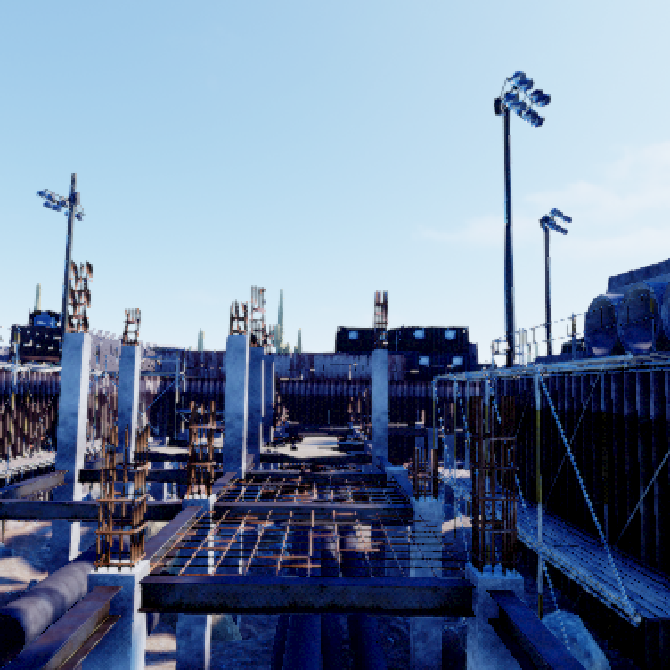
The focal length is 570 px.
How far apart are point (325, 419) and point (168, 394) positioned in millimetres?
13027

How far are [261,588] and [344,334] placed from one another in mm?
47586

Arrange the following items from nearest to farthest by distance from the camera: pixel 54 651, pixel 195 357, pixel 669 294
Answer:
1. pixel 54 651
2. pixel 669 294
3. pixel 195 357

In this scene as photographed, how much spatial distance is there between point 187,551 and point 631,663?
31.1 ft

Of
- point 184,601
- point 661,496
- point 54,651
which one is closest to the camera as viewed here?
point 54,651

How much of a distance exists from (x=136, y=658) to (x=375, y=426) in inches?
613

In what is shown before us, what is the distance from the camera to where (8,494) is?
45.9 feet

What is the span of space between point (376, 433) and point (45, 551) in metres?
12.8

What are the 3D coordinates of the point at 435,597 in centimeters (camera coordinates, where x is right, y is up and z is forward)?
(134, -352, 762)

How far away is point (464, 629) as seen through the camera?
12415 mm

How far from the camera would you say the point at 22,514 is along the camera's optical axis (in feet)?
40.7

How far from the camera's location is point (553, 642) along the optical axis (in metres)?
5.86

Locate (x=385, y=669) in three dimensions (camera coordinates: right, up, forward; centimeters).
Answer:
(97, -643, 1094)

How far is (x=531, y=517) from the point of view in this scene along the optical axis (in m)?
15.4

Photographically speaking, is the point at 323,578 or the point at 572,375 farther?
the point at 572,375

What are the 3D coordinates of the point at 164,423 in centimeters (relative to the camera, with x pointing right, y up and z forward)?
(-1388, -728, 4647)

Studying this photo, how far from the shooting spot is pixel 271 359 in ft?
90.4

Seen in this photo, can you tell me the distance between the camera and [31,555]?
65.0ft

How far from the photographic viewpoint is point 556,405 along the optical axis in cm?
1602

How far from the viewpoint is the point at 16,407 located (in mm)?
24976

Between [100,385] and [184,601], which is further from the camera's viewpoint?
[100,385]

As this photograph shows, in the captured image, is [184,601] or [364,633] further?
[364,633]

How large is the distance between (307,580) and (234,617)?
10800 millimetres
